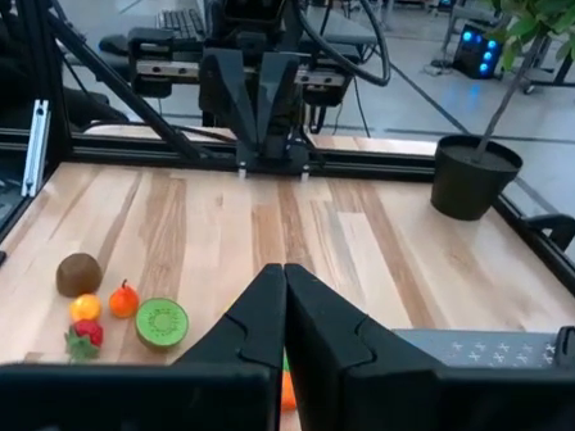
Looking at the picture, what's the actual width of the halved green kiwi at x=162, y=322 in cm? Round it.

5 cm.

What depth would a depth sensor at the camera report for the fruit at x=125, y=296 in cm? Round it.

43 cm.

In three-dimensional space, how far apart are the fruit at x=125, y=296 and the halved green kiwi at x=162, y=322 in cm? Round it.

6 cm.

